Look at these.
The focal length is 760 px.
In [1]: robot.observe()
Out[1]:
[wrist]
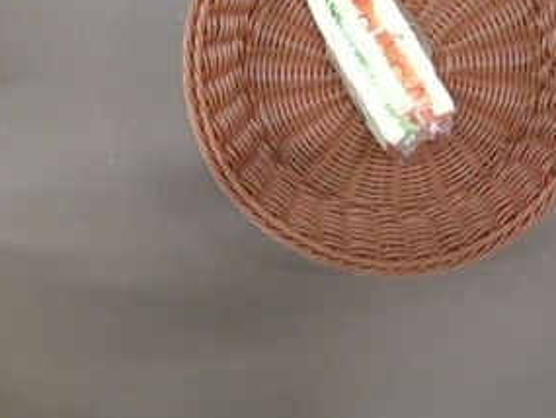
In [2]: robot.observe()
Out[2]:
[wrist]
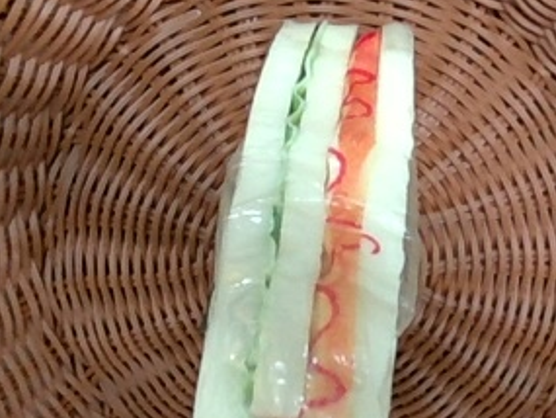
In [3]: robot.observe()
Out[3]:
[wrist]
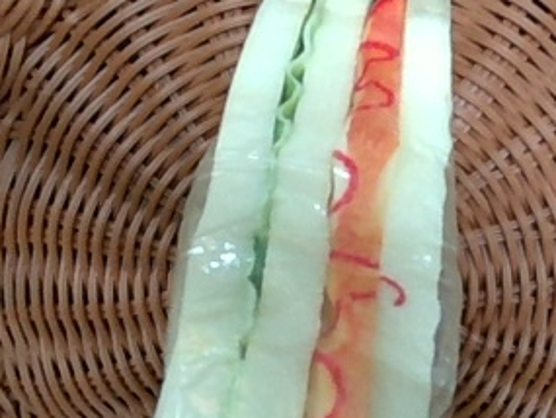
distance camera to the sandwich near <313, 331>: 5 inches
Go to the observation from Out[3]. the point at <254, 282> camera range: 5 inches
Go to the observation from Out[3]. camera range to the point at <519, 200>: 8 inches
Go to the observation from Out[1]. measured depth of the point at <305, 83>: 22 inches
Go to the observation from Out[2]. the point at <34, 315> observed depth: 12 inches
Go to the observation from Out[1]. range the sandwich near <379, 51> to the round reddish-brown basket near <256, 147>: 6 inches
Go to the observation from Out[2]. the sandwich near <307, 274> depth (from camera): 8 inches
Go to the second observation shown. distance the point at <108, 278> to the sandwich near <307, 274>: 5 inches
